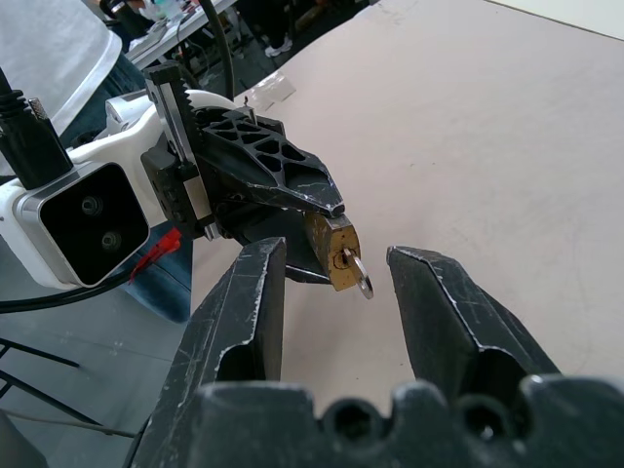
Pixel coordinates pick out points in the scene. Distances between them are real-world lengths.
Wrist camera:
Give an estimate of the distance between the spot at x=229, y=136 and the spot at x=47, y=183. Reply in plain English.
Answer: The straight-line distance between the spot at x=229, y=136 and the spot at x=47, y=183 is 66 mm.
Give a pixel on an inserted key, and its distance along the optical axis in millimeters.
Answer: x=359, y=280, 114 mm
